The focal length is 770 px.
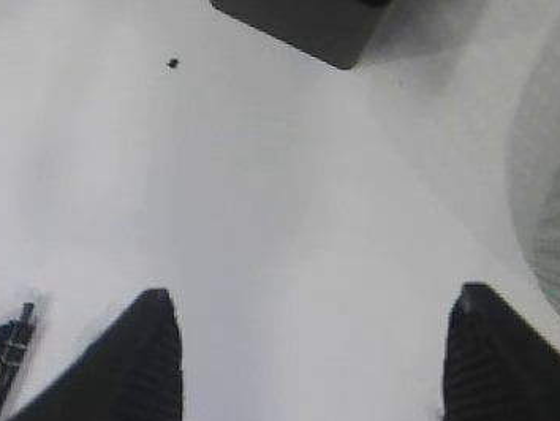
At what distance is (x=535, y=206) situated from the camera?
0.349 meters

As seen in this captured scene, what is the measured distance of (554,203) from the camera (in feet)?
1.056

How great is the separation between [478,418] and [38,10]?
30.9 centimetres

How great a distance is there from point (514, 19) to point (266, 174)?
136 millimetres

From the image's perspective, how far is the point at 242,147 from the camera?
34.9 centimetres

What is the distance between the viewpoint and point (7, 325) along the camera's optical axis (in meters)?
0.337

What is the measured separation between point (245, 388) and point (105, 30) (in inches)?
6.73

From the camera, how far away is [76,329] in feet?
1.130

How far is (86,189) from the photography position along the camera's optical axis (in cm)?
34.8

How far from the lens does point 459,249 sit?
0.347 metres

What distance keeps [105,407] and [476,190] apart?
0.935ft

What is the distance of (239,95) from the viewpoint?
350 millimetres

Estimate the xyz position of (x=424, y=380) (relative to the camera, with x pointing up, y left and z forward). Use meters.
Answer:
(-0.074, -0.063, 0.345)

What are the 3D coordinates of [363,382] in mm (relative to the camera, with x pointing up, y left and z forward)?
(-74, -36, 344)

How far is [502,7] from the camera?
35.2 centimetres

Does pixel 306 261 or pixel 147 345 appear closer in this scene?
pixel 147 345

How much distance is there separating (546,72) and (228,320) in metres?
0.183

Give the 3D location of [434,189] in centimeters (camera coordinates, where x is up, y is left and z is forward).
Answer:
(1.0, -7.0, 34.8)

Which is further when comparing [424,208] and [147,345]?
[424,208]

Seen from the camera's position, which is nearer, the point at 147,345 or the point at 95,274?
the point at 147,345

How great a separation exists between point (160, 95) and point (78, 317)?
10.3cm
